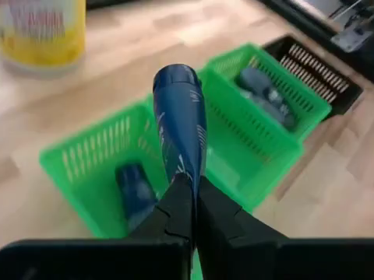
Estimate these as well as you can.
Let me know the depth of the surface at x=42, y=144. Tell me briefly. Its depth is about 25.2 cm.
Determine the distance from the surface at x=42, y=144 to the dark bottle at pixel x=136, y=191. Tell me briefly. I'd say 11.6 cm.
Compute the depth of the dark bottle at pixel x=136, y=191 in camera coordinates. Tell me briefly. That's 22.7 cm.
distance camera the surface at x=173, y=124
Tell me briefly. About 11.4 cm.
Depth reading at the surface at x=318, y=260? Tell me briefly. Maybe 3.7 cm.
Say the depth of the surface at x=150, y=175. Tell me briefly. 27.7 cm, roughly.
